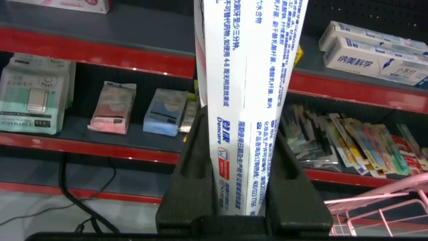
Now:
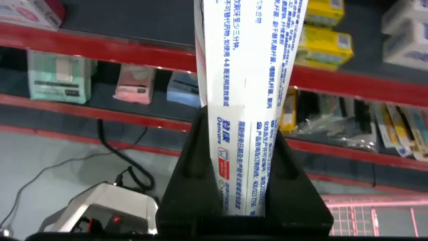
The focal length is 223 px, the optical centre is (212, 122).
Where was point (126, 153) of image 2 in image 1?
[88, 205]
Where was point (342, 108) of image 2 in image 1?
[304, 133]
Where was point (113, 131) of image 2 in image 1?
[76, 180]
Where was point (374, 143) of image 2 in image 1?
[337, 163]
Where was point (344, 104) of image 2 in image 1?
[305, 130]
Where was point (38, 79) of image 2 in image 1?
[5, 110]
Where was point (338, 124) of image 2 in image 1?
[303, 147]
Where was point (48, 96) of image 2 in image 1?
[13, 127]
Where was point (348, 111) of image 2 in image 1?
[309, 135]
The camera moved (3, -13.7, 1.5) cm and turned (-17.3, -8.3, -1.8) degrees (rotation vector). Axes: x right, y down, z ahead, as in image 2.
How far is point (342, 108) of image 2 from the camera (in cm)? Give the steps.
Match in image 1: (304, 133)
Lens distortion: small
With the camera's turn undone = (304, 133) rotated by (17.3, 8.3, 1.8) degrees = (349, 66)
Disparity in y = 66 − 108 = -42 px
Pixels from centre = 66 − 122 = -56 px
Depth = (focal length × move down − pixels from centre × move ahead) ÷ disparity = (223 × (-13.7) − (-56) × 1.5) ÷ (-42) = (-3055.1 − (-84)) ÷ (-42) = -2971.1 ÷ (-42) = 70.7 cm
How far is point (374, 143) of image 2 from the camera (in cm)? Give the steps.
Match in image 1: (337, 163)
Lens distortion: small
With the camera's turn undone = (337, 163) rotated by (17.3, 8.3, 1.8) degrees = (381, 100)
Disparity in y = 100 − 143 = -43 px
Pixels from centre = 100 − 122 = -22 px
Depth = (focal length × move down − pixels from centre × move ahead) ÷ disparity = (223 × (-13.7) − (-22) × 1.5) ÷ (-43) = (-3055.1 − (-33)) ÷ (-43) = -3022.1 ÷ (-43) = 70.3 cm
